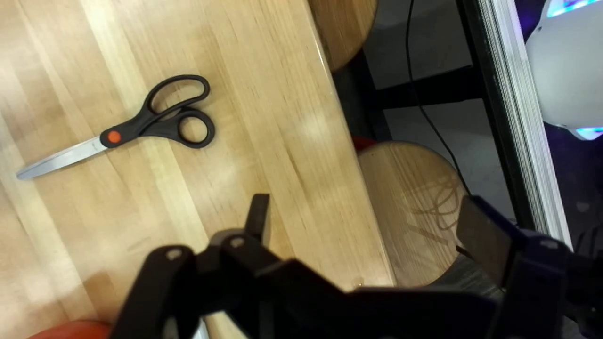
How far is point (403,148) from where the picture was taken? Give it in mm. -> 728
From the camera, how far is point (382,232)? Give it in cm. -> 75.5
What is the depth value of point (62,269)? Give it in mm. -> 347
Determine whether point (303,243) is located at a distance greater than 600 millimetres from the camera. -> No.
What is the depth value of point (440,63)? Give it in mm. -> 1378
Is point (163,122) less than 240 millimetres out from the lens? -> No.
